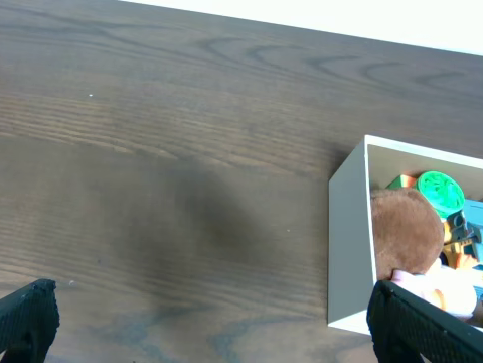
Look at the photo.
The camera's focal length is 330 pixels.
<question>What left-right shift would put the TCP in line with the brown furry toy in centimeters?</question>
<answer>19.1 cm right, more or less.</answer>
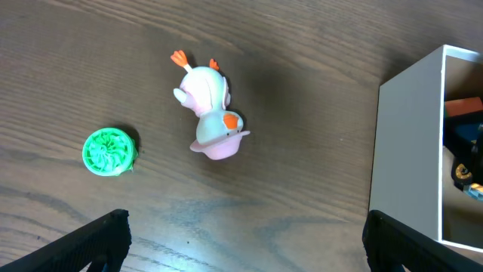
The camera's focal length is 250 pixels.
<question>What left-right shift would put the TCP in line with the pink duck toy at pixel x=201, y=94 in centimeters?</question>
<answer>4.3 cm left, more or less.</answer>
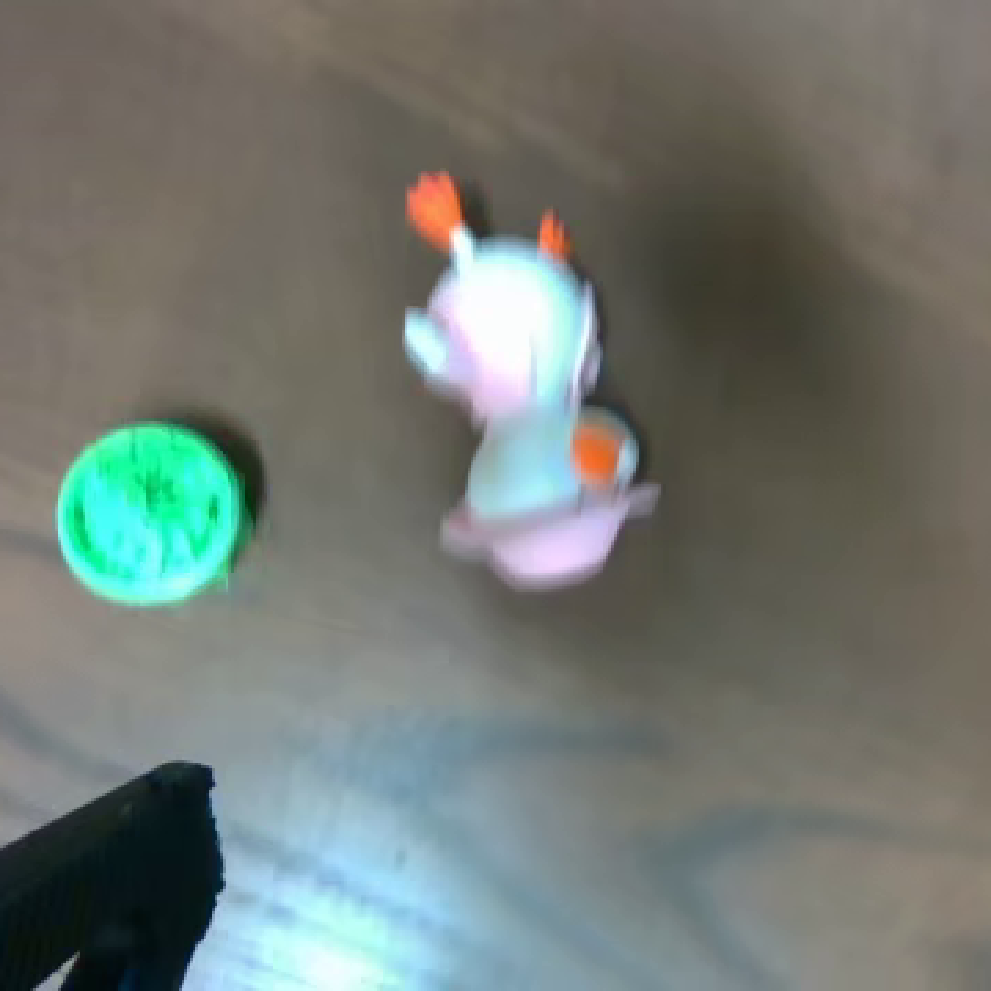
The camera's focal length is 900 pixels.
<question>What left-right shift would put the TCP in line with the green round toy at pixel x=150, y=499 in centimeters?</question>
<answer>14.3 cm left, more or less.</answer>
